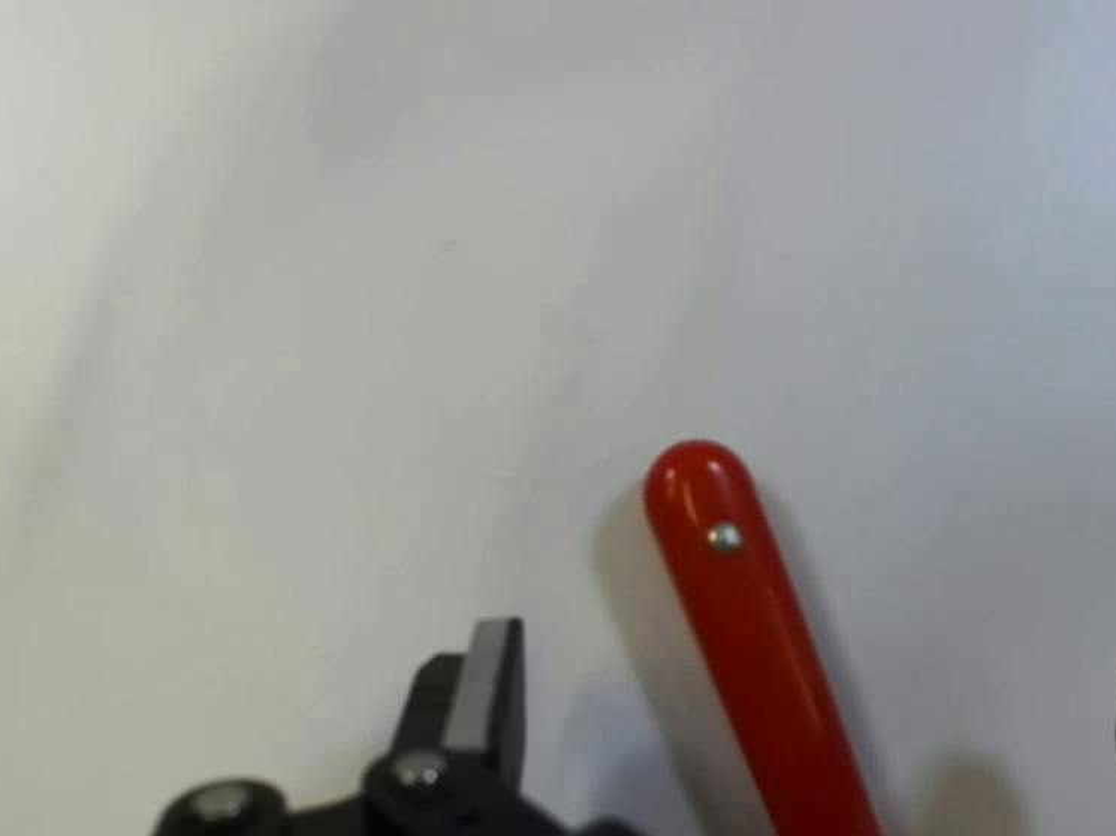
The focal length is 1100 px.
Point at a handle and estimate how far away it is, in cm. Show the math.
Pixel: (762, 658)
Endpoints: (720, 697), (817, 658)
Size in the image = √((817 − 720)² + (697 − 658)²) = 105 px
True size ≈ 1.6 cm
Distance from the camera = focal length × true size ÷ size in the image = 1100 × 1.6 ÷ 105 = 16.8 cm
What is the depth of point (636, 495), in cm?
17.9
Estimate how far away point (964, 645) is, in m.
0.176
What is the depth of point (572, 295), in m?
0.182
